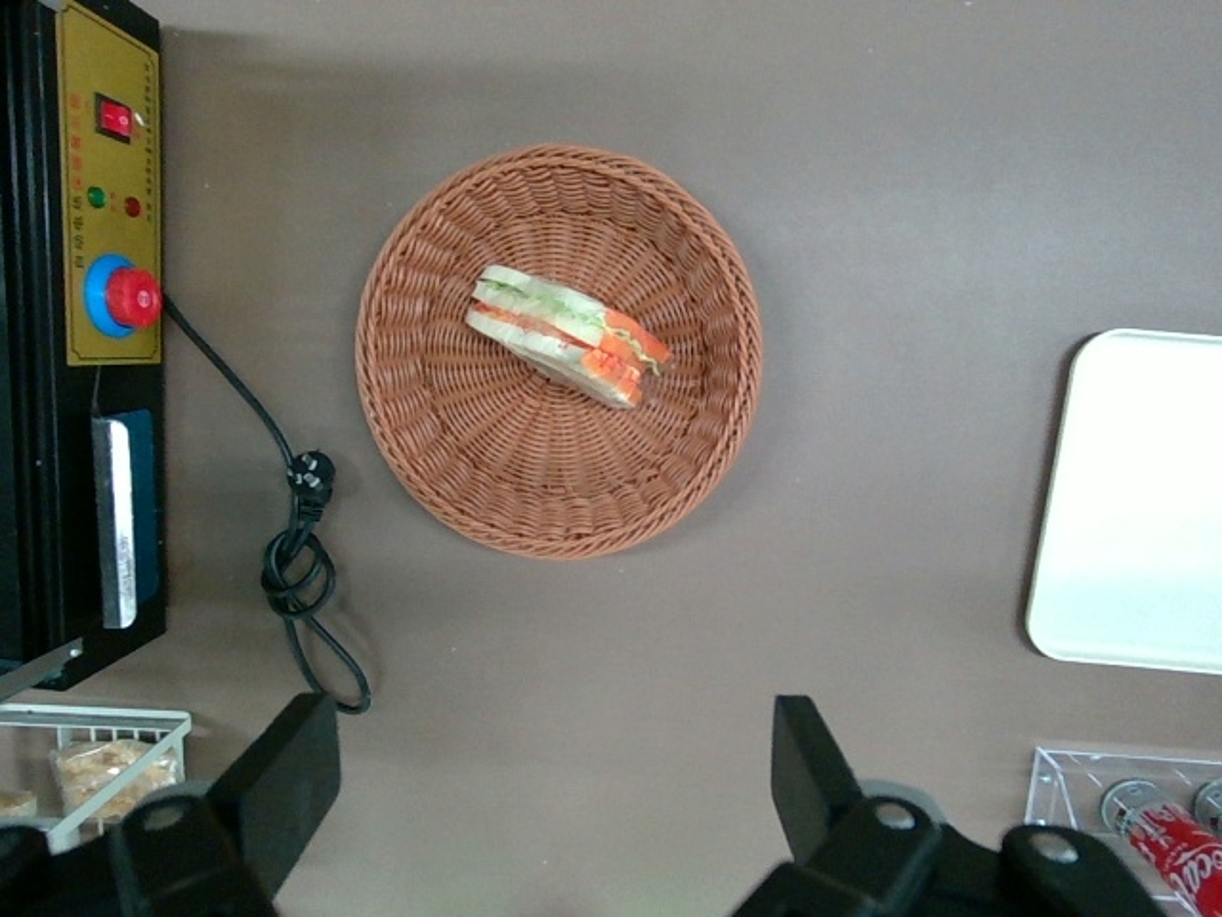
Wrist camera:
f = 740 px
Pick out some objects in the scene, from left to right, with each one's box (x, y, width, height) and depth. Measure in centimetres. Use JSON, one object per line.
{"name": "white wire basket", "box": [0, 703, 191, 149], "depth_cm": 65.3}
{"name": "black yellow control box", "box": [0, 0, 166, 688], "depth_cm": 52.0}
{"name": "wrapped bread", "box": [52, 739, 131, 82], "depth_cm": 62.1}
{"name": "round wicker basket", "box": [357, 145, 405, 413], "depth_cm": 58.8}
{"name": "sandwich", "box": [466, 266, 206, 143], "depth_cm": 46.0}
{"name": "clear plastic bin", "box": [1025, 747, 197, 170], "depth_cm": 62.1}
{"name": "white tray", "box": [1027, 331, 195, 341], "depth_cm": 58.7}
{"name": "red soda can", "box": [1102, 779, 120, 138], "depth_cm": 54.5}

